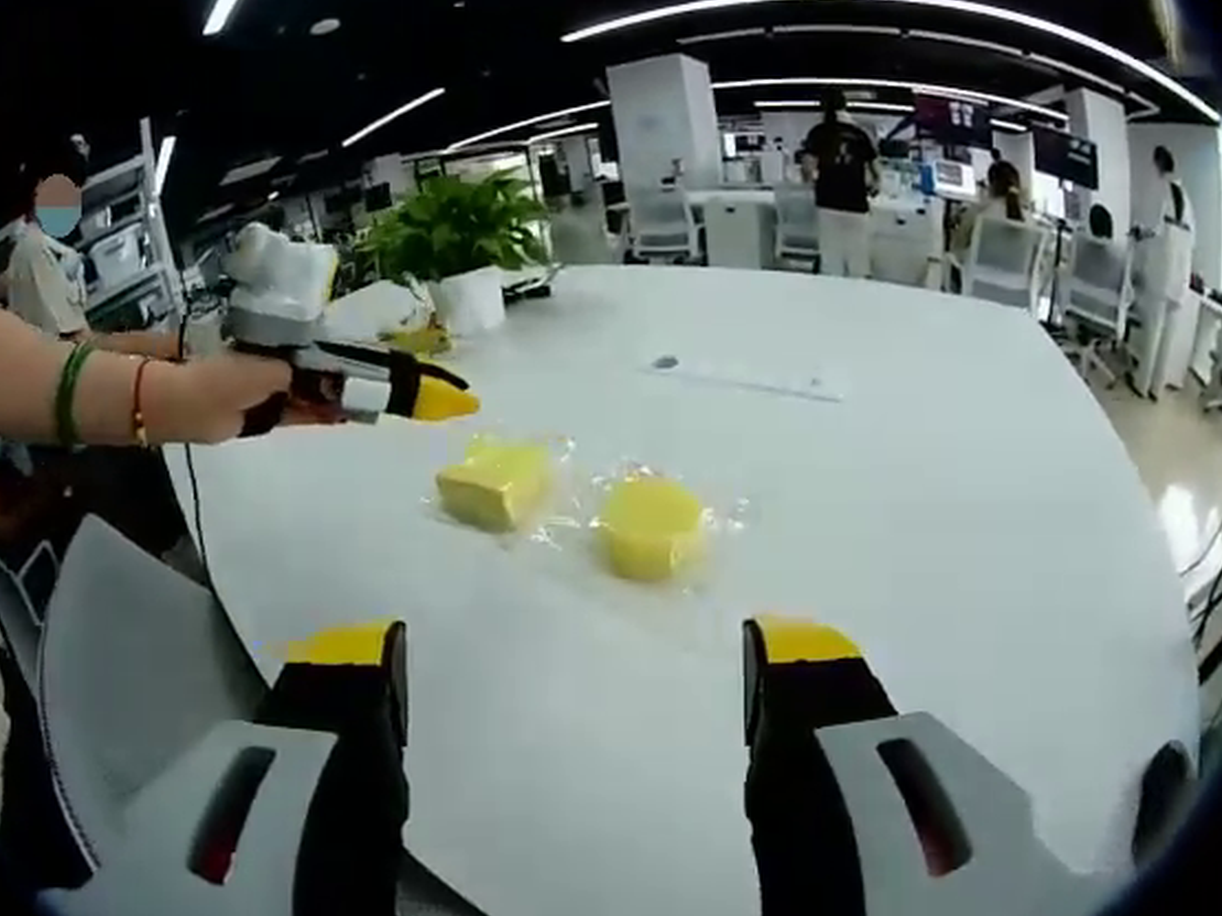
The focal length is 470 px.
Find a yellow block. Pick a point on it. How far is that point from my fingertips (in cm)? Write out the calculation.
Where the fingertips would meet: at (611, 610), depth ~ 12.8 cm
Yellow block: at (650, 518), depth ~ 32.7 cm
Forward = object depth - fingertip depth = 32.7 - 12.8 = 19.9 cm
Right of the fingertips ~ 4.5 cm
Down from the fingertips ~ 1.5 cm
Straight-line distance = sqrt(forward**2 + right**2 + down**2) = sqrt(19.9**2 + 4.5**2 + 1.5**2) = 20.5 cm
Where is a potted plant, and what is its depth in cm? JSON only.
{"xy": [454, 232], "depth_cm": 76.3}
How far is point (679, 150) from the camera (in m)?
4.701
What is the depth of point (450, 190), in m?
0.761
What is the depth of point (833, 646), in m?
0.082
